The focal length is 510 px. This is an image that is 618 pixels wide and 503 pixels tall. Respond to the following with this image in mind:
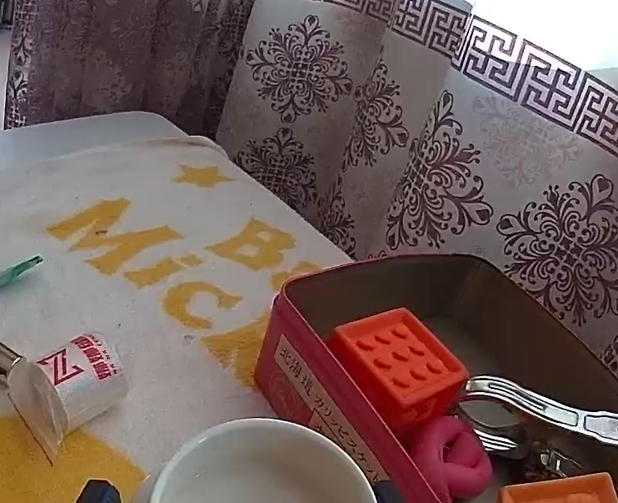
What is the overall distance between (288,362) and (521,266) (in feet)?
0.911

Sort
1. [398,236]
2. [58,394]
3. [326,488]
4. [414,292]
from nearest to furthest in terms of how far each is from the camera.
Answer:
[326,488], [58,394], [414,292], [398,236]

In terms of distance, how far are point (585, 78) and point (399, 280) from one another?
0.216 meters

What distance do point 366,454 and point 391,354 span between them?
0.056 meters

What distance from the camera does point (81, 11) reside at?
0.535 metres

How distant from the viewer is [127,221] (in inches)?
14.92

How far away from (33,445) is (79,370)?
0.148ft

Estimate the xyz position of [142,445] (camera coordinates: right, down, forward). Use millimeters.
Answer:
(-78, 90, 219)

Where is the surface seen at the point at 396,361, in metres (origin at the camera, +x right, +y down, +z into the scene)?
(0.042, 0.051, 0.237)

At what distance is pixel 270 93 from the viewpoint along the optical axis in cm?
63.2

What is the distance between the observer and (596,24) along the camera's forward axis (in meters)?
0.317

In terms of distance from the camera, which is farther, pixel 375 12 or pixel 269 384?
pixel 375 12

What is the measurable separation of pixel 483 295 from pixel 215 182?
10.14 inches

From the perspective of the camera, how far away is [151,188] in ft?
1.420

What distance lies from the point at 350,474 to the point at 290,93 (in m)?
0.588

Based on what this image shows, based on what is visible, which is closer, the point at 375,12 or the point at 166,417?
the point at 166,417

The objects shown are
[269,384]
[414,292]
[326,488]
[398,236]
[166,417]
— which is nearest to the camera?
[326,488]

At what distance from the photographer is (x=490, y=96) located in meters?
0.363

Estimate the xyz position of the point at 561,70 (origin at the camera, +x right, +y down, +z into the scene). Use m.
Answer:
(0.186, -0.140, 0.330)

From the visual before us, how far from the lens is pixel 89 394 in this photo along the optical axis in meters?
0.206

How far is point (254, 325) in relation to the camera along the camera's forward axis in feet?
1.028

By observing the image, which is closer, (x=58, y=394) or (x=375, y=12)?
(x=58, y=394)

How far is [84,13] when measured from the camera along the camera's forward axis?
53.7 centimetres
